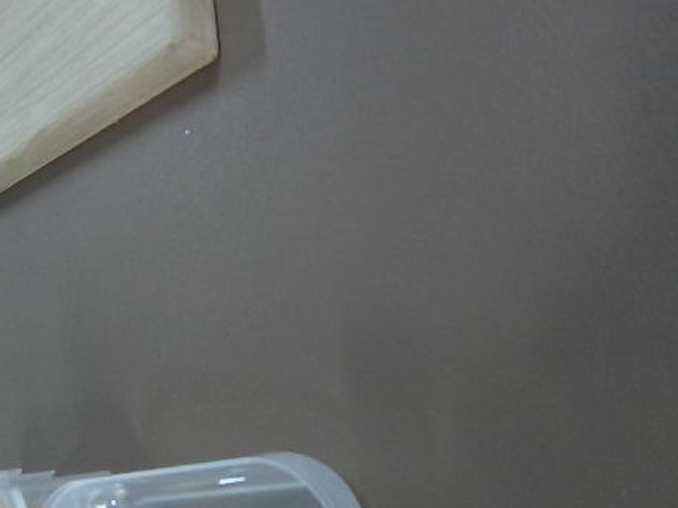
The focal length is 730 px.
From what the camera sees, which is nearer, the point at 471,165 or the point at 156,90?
the point at 471,165

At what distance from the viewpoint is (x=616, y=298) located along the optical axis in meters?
0.14

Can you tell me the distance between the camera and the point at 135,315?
0.848ft

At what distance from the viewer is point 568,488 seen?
5.91 inches

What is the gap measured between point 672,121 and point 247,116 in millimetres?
122

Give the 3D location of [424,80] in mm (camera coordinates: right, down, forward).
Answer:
(20, -42, 178)

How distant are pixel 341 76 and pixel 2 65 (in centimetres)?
17.4

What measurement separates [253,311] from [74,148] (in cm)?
12.3

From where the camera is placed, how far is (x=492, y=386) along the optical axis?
16.3 centimetres

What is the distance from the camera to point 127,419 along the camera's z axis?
0.26 meters

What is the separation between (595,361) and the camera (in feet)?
0.48

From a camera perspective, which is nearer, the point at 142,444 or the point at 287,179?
the point at 287,179

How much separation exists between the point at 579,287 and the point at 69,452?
0.730ft

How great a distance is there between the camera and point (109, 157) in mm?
271

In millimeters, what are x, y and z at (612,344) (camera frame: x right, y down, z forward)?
(54, 18, 145)

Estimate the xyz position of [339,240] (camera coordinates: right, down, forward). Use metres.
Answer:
(0.000, -0.004, 0.194)

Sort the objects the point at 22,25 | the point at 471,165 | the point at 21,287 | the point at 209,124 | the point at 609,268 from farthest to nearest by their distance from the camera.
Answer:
the point at 21,287, the point at 22,25, the point at 209,124, the point at 471,165, the point at 609,268

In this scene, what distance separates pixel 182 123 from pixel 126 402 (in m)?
0.10

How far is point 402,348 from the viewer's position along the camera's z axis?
180mm

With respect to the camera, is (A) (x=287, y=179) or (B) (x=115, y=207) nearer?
(A) (x=287, y=179)

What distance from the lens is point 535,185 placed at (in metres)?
0.16

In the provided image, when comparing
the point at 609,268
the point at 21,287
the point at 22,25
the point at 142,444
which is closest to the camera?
the point at 609,268

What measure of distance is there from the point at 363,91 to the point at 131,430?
0.15 m
